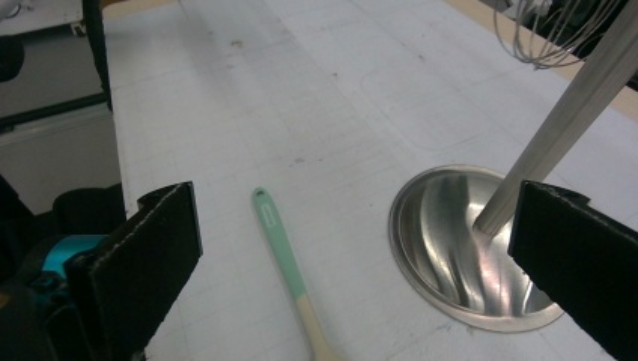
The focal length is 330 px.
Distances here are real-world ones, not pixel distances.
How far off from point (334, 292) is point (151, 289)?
0.621ft

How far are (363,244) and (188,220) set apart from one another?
0.642 ft

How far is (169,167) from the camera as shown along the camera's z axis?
0.320 m

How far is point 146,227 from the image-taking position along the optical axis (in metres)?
0.069

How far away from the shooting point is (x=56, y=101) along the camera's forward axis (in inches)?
53.87

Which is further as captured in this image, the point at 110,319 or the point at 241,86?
the point at 241,86

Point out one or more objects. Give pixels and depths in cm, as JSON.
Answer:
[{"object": "spatula", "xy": [291, 271], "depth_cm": 25.3}]

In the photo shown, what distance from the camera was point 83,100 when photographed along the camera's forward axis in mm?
1344

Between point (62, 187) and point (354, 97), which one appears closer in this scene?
point (354, 97)

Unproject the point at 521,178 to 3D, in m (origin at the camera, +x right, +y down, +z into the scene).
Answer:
(0.124, -0.001, 0.200)

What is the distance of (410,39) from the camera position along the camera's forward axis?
1.488ft

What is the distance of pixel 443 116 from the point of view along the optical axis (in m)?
0.357

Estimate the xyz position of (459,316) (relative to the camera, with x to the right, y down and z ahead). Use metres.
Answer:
(0.098, 0.096, 0.227)

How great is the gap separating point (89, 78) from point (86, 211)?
1.348 metres

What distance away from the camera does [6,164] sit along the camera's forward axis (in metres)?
1.175

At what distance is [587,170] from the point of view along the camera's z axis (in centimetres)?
30.7

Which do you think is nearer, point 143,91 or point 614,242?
point 614,242

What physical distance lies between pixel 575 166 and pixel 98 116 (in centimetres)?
153.7
